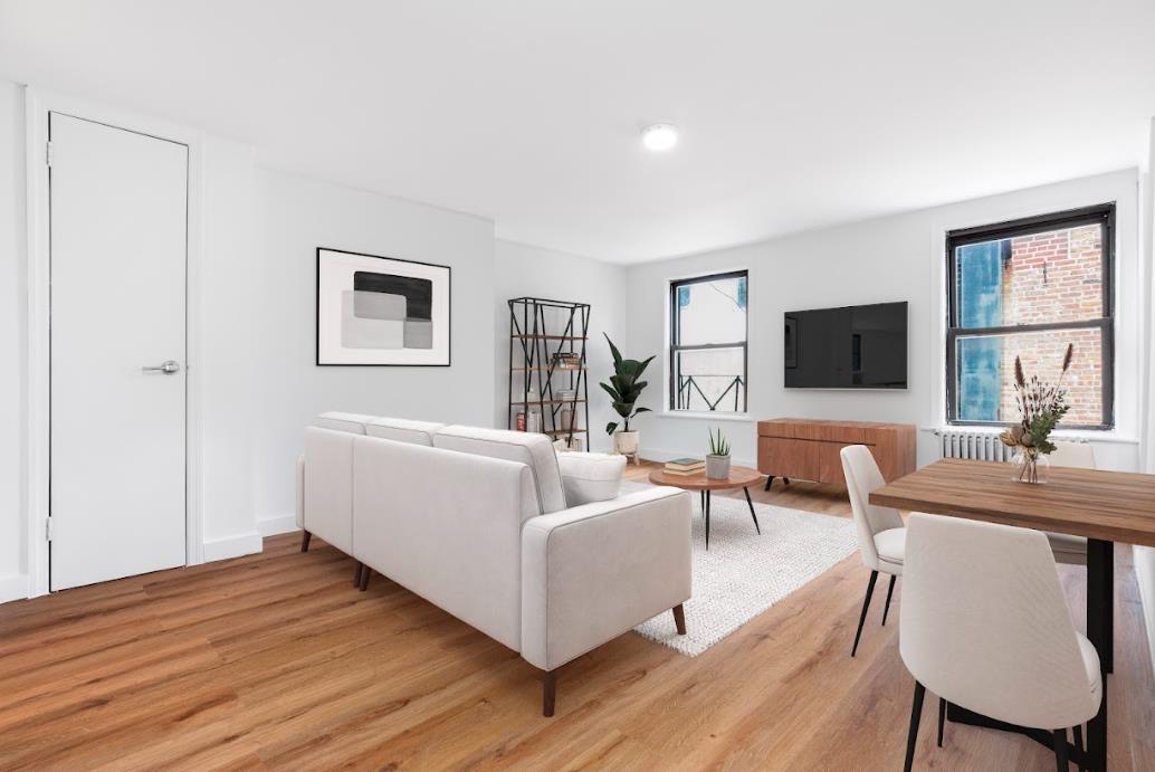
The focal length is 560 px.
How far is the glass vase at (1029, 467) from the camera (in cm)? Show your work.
Endpoints: (1013, 462), (1049, 462)
Real span ≈ 12.3 cm
Span in the image = 1049 - 1013 = 36 px
Depth = focal length * real span / span in the image = 560 * 12.3 / 36 = 191.3 cm
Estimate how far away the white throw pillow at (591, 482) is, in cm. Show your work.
Endpoints: (557, 465), (626, 465)
Real span ≈ 25.5 cm
Span in the image = 626 - 557 = 69 px
Depth = focal length * real span / span in the image = 560 * 25.5 / 69 = 207.0 cm
